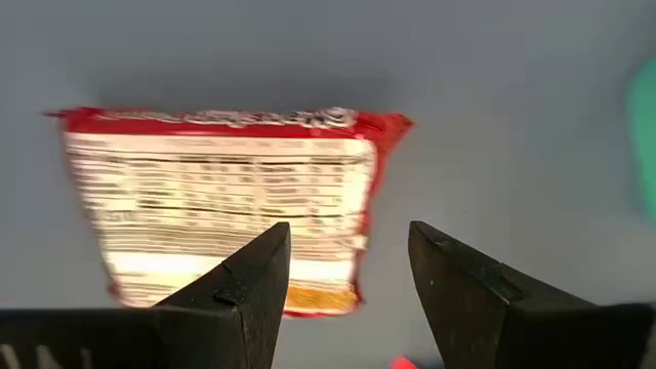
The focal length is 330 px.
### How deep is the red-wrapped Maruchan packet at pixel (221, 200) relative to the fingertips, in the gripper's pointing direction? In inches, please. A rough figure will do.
About 1 inch.

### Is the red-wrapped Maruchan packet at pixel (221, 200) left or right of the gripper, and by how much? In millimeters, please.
Something like 52 millimeters to the left.

